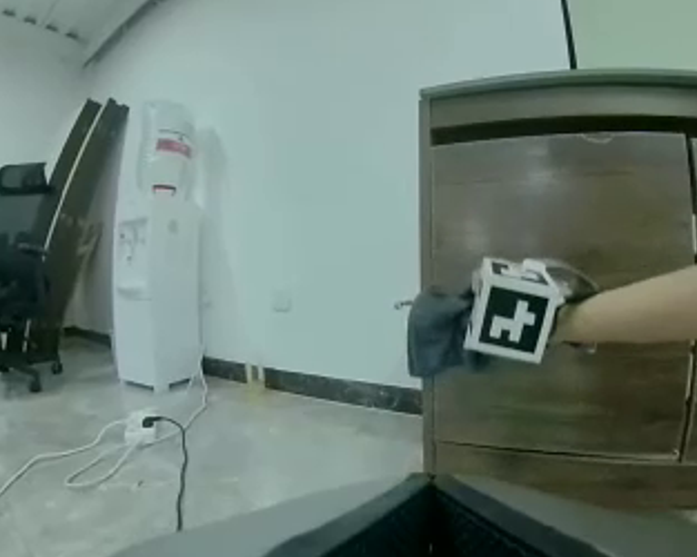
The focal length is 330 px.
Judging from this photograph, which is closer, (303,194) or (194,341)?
(303,194)

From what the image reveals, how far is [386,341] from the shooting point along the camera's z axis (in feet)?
3.622

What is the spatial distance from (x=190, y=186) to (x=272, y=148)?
0.510m

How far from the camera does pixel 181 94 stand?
5.952 feet

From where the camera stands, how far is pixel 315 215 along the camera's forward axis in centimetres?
126.6

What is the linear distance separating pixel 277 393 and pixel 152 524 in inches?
31.50

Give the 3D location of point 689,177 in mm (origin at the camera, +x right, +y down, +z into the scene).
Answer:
(417, -144, 284)

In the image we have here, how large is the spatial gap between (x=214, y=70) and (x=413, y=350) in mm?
1905

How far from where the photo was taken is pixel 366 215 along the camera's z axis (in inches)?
45.33

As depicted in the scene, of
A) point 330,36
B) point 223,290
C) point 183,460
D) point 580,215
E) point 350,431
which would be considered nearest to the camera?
point 580,215

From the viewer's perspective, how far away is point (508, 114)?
0.412 meters

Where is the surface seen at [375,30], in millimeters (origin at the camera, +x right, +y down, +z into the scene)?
(65, -962, 1159)

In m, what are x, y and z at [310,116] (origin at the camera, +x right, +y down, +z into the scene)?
(-0.163, -0.636, 1.294)

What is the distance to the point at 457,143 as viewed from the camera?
0.450 meters

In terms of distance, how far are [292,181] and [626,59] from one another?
132.5 centimetres

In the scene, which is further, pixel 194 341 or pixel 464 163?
pixel 194 341

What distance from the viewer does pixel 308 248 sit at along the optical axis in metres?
1.279

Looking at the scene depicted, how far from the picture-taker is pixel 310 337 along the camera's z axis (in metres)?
1.270

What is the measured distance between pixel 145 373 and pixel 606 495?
1.647 meters

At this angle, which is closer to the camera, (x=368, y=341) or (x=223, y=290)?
(x=368, y=341)

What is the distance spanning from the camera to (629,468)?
308 mm

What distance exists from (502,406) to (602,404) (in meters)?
0.139

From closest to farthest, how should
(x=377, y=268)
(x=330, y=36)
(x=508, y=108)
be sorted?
(x=508, y=108) → (x=377, y=268) → (x=330, y=36)
